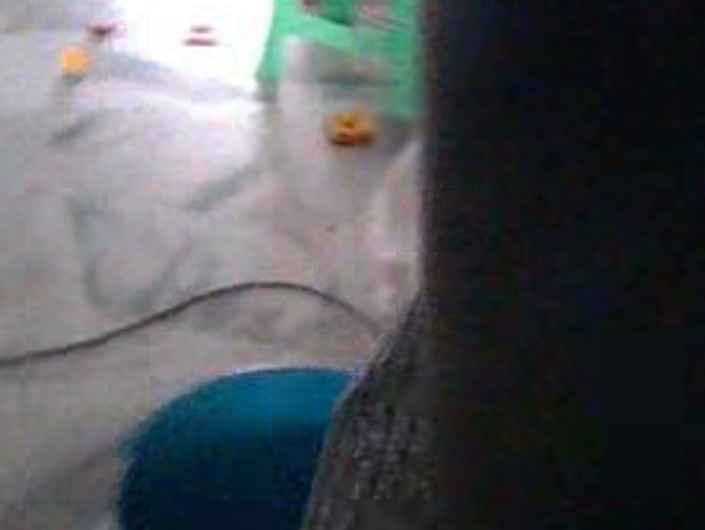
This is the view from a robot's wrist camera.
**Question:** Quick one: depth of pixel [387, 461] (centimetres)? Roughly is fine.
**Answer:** The depth is 7 centimetres.

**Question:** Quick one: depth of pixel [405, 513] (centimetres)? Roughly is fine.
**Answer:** The depth is 7 centimetres.

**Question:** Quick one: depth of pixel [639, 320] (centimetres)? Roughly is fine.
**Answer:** The depth is 6 centimetres.

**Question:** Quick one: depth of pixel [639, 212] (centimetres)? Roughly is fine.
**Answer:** The depth is 5 centimetres.

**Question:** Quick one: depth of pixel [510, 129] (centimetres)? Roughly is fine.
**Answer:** The depth is 5 centimetres.

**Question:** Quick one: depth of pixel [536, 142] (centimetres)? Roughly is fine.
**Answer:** The depth is 5 centimetres.

